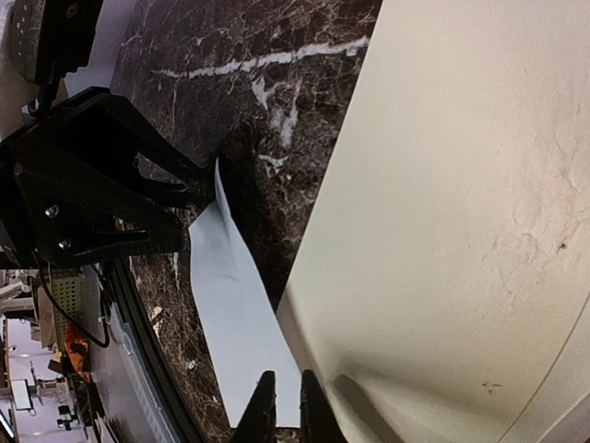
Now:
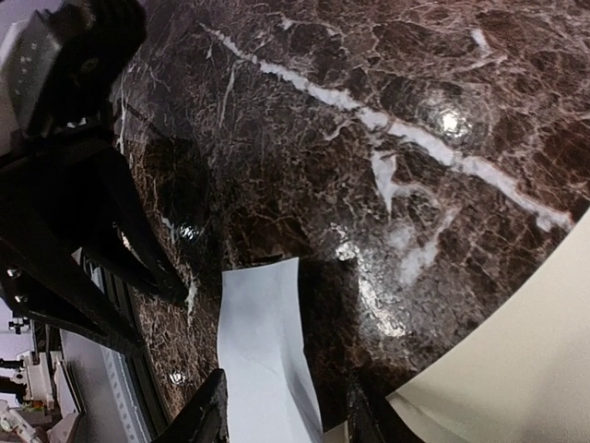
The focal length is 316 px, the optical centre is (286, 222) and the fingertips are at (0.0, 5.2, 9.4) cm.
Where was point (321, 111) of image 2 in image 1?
[223, 79]
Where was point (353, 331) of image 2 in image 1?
[268, 201]
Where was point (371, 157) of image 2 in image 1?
[252, 86]
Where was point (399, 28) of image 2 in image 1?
[254, 7]
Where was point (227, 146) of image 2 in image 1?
[178, 137]
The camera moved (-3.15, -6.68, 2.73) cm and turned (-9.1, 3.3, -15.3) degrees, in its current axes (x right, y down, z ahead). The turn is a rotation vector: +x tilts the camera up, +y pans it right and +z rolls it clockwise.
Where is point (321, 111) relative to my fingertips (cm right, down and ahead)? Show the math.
In image 1: (223, 79)
Lens distortion: too large to triangulate
Depth by eye ≈ 11.6 cm
Right of the camera ≈ 1.3 cm
Down from the camera ≈ -4.3 cm
Offset = (right, down, depth) − fingertips = (1.3, -4.3, 11.6) − (0.0, 5.2, 9.4) = (1.3, -9.5, 2.2) cm
Would closing now pinch that exact spot? no
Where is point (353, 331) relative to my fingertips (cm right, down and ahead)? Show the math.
In image 1: (268, 201)
Lens distortion: small
Without the rotation = (268, 201) rotated by (9.1, -3.3, 15.3) degrees = (262, 143)
Parallax in y = 143 − 331 = -188 px
Pixels from centre = 143 − 222 = -79 px
Depth = (focal length × move down − pixels from centre × move ahead) / parallax = (316 × (-6.68) − (-79) × 2.73) / (-188) = (-2110.88 − (-215.67)) / (-188) = -1895.21 / (-188) = 10.1 cm
Right of the camera ≈ 2.3 cm
Down from the camera ≈ 3.7 cm
Offset = (right, down, depth) − fingertips = (2.3, 3.7, 10.1) − (0.0, 5.2, 9.4) = (2.3, -1.5, 0.7) cm
Would closing now pinch that exact spot? maybe
